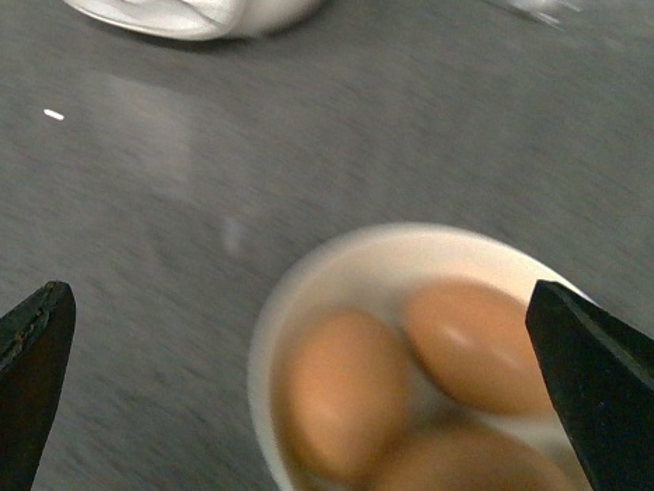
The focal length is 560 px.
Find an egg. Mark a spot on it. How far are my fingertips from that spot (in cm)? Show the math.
Where the fingertips would meet: at (289, 298), depth ≈ 10.0 cm
Egg: at (345, 389), depth ≈ 18.5 cm
Ahead = object depth − fingertip depth = 18.5 − 10.0 = 8.5 cm
Right of the fingertips ≈ 2.6 cm
Down from the fingertips ≈ 4.9 cm
Straight-line distance = √(ahead² + right² + down²) = √(8.5² + 2.6² + 4.9²) = 10.1 cm
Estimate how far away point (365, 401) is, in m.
0.181
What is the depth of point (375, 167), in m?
0.306
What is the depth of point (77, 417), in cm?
21.8
